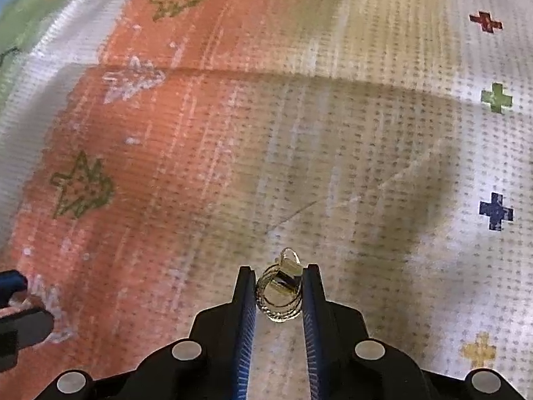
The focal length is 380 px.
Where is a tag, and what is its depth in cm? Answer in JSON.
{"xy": [279, 295], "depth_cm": 12.4}
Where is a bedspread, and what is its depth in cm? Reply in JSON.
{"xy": [408, 47], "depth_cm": 17.4}
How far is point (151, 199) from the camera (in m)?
0.163
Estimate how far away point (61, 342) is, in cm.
14.0
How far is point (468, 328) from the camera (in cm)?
12.3
